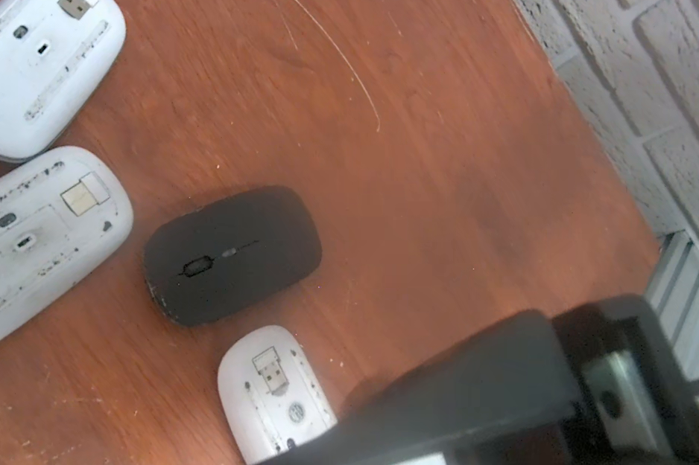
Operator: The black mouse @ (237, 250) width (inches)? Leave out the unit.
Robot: 2.3
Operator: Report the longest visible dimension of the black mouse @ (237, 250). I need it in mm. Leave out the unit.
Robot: 107
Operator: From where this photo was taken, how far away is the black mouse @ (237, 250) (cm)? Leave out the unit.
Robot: 28.7
